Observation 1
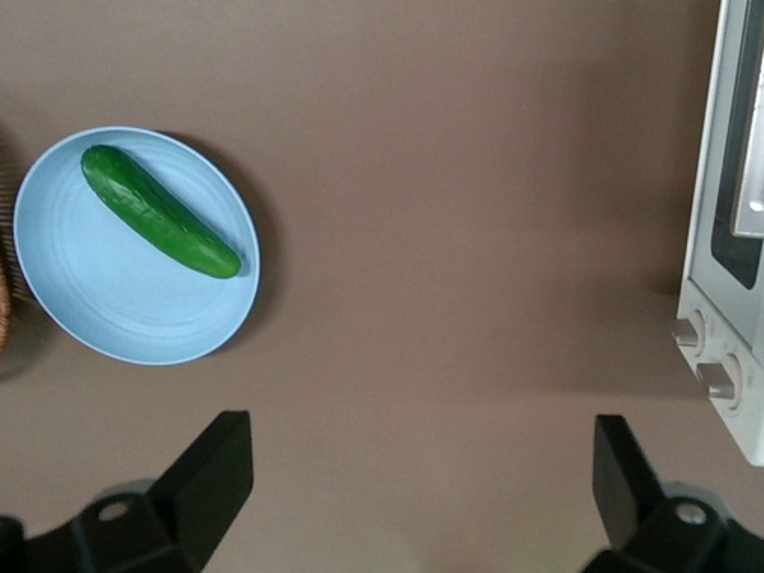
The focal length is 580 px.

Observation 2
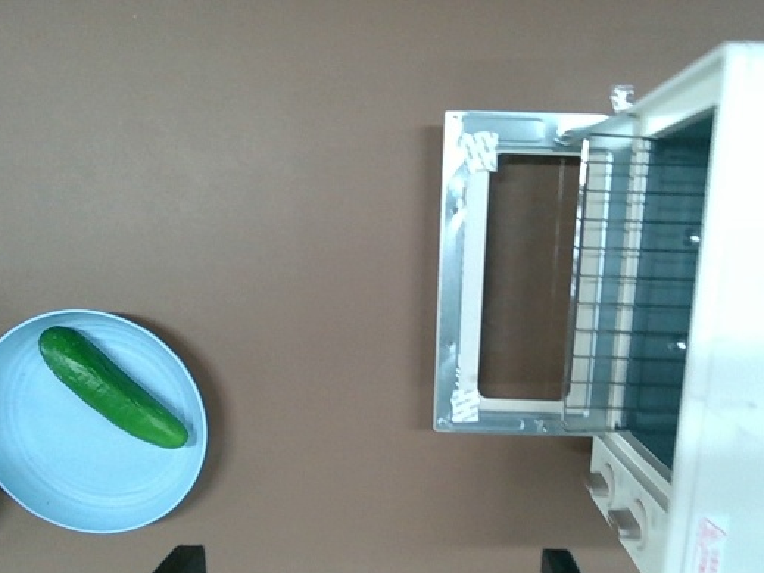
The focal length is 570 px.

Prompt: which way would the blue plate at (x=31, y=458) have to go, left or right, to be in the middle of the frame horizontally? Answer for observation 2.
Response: right

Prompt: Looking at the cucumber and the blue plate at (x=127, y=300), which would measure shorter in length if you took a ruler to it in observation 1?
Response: the cucumber

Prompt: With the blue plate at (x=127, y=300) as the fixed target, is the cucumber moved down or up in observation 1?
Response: down

